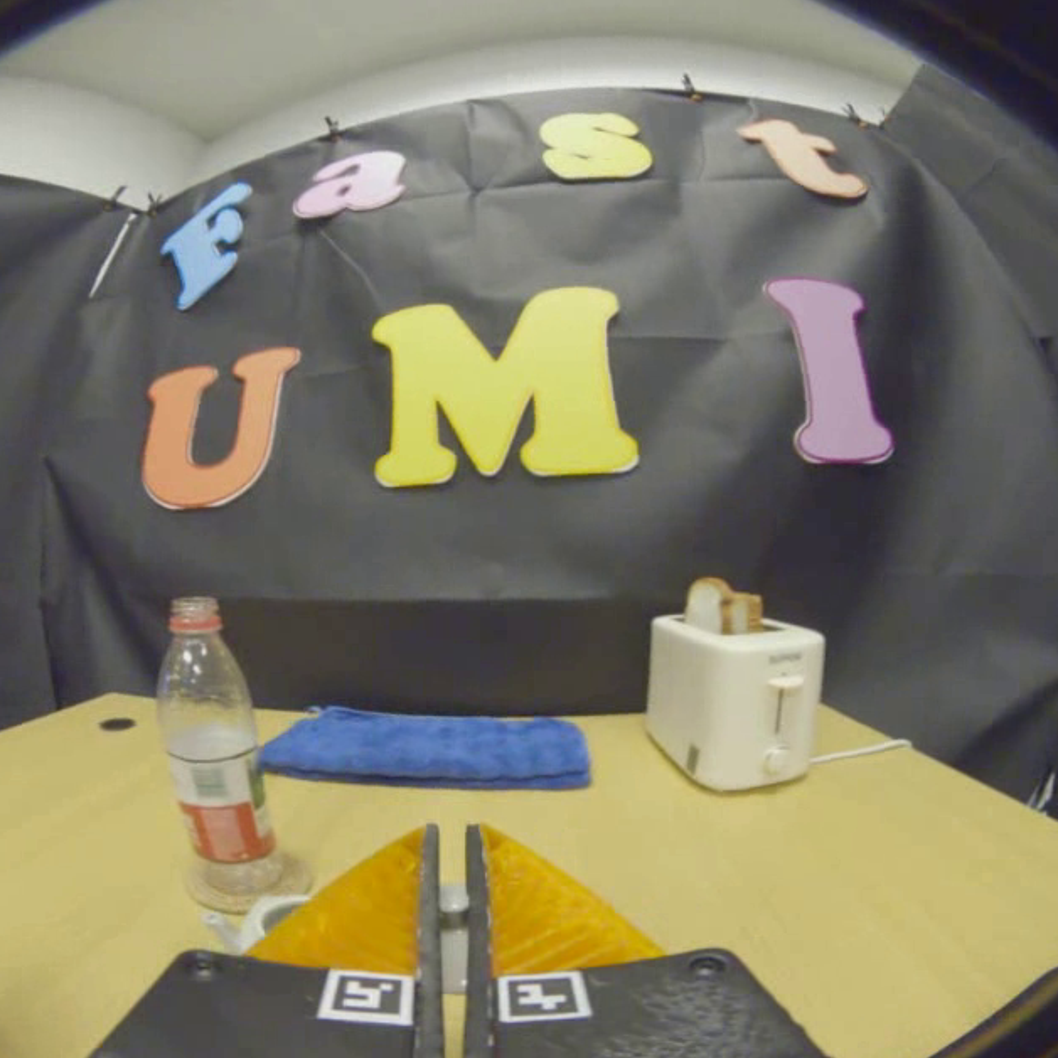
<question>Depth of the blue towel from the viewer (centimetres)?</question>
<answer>57.1 centimetres</answer>
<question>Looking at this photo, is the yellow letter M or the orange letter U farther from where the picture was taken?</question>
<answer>the orange letter U</answer>
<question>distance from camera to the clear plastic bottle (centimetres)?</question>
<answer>28.6 centimetres</answer>
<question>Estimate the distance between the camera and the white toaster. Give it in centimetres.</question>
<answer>43.4 centimetres</answer>
